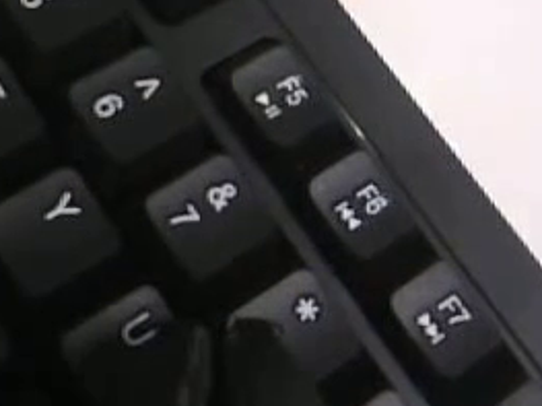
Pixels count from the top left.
the spot at 437,334 depth:
139 millimeters
the spot at 382,5 depth (from camera):
186 millimeters
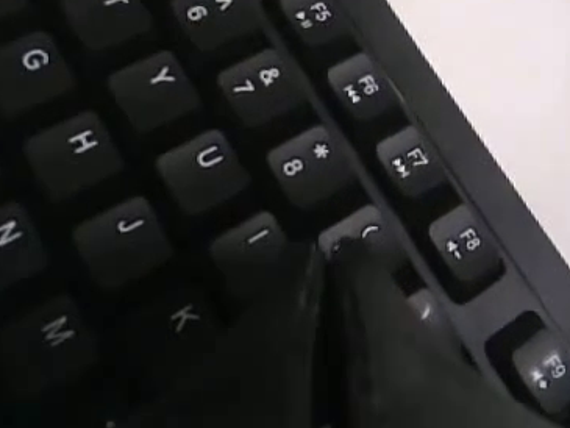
the spot at 547,164 depth:
195 millimeters
the spot at 328,186 depth (from camera):
154 millimeters
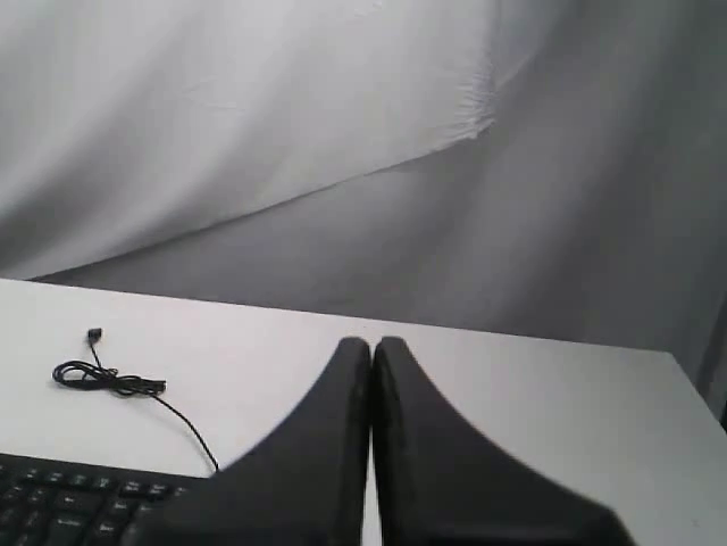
the spot at 490,69 depth:
867 millimeters
the spot at 110,311 depth (from camera):
720 millimeters
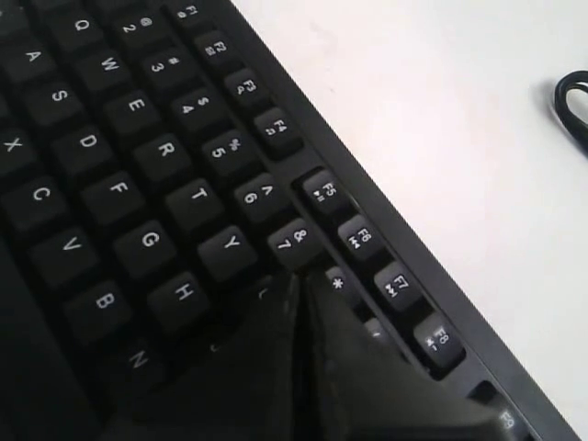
the spot at 350,120 depth:
196 millimeters
the spot at 215,207 depth (from camera):
143 millimeters
